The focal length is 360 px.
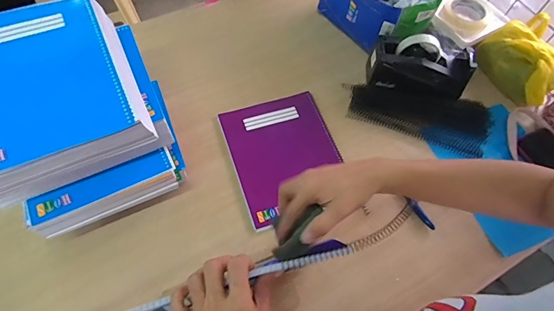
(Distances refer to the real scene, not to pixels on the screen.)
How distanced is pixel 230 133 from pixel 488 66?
622 millimetres

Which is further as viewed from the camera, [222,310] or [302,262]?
[302,262]

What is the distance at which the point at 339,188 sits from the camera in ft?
1.384

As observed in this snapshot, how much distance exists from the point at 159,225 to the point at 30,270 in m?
0.222

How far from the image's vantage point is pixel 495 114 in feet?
2.616

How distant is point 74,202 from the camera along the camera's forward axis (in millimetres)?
533

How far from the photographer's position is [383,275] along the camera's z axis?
618mm

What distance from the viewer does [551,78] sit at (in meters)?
0.789

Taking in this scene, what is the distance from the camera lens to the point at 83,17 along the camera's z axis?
1.759 feet

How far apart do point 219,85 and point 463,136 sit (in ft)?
1.791

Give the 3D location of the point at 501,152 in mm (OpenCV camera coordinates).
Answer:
(483, -6, 767)

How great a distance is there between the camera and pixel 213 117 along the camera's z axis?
755 millimetres

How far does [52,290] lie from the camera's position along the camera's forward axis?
0.583m

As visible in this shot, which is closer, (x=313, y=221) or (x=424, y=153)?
(x=313, y=221)

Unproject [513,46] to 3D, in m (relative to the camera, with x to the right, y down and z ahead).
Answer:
(0.539, -0.248, 0.811)

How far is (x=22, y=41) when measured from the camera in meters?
0.515

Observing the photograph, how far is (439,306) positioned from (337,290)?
331 millimetres

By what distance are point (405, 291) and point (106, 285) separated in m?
0.507

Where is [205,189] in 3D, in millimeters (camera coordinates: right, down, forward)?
(-135, 65, 673)

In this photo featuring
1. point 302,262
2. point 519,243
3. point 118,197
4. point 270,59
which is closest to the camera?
point 302,262

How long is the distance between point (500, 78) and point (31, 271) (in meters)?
1.032

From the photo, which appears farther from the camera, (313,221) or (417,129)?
(417,129)

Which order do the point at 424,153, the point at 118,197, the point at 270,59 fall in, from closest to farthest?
the point at 118,197 < the point at 424,153 < the point at 270,59
